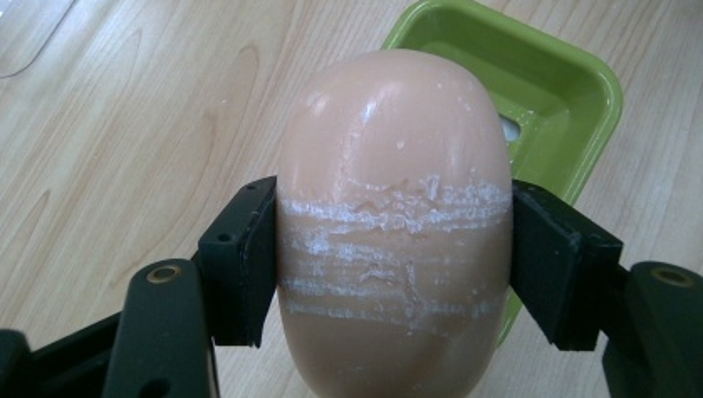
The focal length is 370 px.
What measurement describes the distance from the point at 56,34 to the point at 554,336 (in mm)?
272

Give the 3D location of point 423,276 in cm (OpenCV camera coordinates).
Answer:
(1.4, 1.5, 7.0)

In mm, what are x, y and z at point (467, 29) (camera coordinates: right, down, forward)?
(48, -70, 150)

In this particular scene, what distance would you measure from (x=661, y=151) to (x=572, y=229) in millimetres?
141

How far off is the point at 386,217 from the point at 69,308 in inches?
7.53

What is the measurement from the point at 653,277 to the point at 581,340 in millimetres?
17

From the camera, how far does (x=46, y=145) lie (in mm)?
193

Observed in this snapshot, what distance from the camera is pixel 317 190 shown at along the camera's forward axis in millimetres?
71

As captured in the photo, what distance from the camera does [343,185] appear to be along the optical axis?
69mm

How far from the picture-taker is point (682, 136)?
0.163 m

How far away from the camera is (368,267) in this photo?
70 mm

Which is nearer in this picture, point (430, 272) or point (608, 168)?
point (430, 272)

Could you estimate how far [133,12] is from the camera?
0.656 feet

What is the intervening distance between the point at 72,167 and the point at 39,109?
0.040 metres

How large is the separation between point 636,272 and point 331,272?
55 millimetres

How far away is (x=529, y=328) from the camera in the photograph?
0.514 ft

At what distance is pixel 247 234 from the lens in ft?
0.225

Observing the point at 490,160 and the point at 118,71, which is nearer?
the point at 490,160

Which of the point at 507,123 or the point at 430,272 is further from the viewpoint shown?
the point at 507,123

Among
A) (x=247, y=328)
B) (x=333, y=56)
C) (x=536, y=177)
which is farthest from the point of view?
(x=333, y=56)

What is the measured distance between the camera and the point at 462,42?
0.158m

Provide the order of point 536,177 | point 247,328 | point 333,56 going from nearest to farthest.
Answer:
point 247,328
point 536,177
point 333,56

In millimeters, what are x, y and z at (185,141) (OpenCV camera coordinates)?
(-85, -29, 185)
